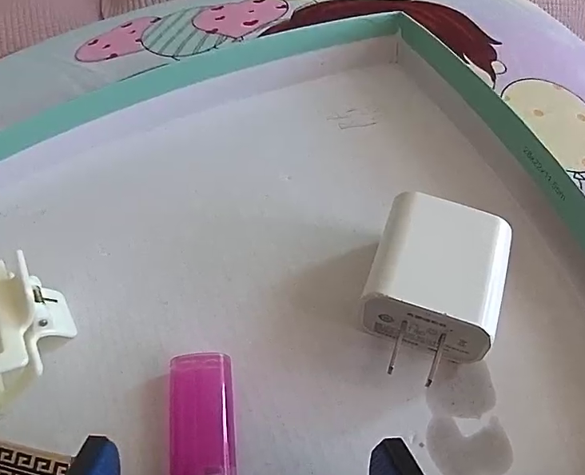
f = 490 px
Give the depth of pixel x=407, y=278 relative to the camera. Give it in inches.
5.5in from the camera.
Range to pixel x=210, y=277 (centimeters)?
Its depth is about 17.5cm.
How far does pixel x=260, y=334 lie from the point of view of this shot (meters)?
Pixel x=260, y=334 sits about 0.160m away.
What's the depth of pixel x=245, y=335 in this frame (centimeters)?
About 16.0cm from the camera.
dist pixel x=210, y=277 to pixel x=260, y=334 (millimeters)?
Roughly 30mm.
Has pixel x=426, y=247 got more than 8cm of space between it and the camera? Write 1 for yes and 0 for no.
1
